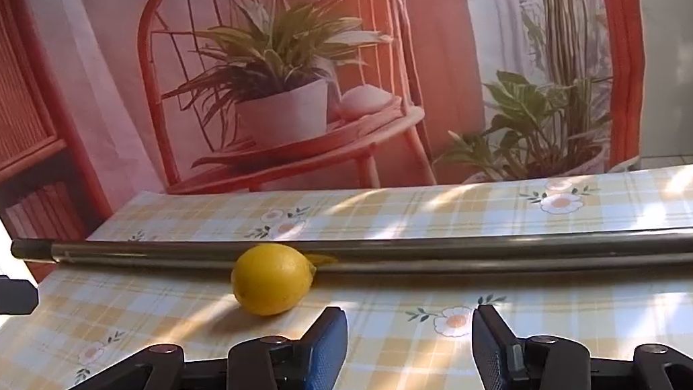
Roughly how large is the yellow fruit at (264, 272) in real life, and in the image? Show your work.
Actual size: about 5.5 cm
Opposite edges: (244, 252), (296, 304)
Size in pixels = sqrt((296 - 244)^2 + (304 - 252)^2) = 74 px
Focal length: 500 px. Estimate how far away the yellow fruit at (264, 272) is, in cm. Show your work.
Depth = focal length * actual size / size in pixels = 500 * 5.5 / 74 = 37.2 cm
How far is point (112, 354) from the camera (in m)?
0.36
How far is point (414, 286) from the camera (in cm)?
37.7
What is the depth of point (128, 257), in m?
0.47
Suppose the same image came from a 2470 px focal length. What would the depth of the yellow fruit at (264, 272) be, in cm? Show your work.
Depth = focal length * actual size / size in pixels = 2470 * 5.5 / 74 = 183.6 cm
